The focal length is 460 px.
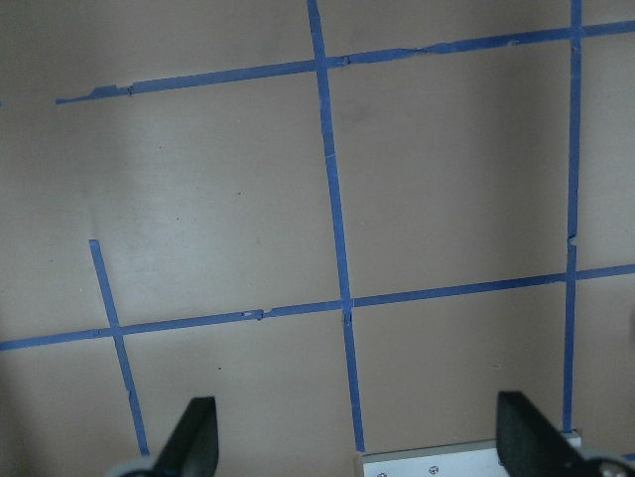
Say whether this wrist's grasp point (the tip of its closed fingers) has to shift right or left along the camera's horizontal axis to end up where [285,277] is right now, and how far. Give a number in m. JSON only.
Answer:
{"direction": "left", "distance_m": 0.047}

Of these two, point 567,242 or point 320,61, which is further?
point 567,242

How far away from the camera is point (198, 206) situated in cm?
45.8

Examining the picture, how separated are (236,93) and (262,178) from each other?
0.268 ft

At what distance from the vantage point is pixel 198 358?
0.500m

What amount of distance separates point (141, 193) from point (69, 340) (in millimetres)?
182

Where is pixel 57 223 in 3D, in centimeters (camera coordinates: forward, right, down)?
(45.9, -26.2, -1.5)

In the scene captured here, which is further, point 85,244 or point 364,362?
point 364,362

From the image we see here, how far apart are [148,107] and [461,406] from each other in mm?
457

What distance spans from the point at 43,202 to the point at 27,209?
1.8 cm

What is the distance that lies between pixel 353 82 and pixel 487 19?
133 mm

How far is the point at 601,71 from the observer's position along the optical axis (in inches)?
17.02

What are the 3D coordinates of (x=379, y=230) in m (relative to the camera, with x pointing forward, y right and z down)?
(0.467, 0.061, -0.009)

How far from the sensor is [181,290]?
0.480 meters

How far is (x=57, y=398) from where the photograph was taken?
0.509m

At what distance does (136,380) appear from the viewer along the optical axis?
1.658 ft

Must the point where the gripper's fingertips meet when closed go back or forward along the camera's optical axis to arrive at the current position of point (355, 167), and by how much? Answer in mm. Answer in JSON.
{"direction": "forward", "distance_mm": 290}

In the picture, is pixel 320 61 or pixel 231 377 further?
pixel 231 377

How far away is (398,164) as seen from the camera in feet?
1.479

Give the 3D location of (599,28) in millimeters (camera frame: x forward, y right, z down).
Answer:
(423, 258, -194)

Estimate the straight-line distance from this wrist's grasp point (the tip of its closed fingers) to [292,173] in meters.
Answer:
0.318

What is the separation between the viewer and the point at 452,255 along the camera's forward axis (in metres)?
0.476

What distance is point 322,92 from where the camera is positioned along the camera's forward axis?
432 millimetres

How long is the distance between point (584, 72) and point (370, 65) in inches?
7.98

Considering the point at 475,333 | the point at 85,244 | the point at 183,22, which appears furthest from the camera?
the point at 475,333

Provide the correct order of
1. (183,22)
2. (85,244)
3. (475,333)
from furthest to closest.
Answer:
(475,333)
(85,244)
(183,22)

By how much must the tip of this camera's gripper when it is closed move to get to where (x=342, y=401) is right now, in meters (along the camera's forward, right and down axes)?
(0.357, 0.014, 0.125)
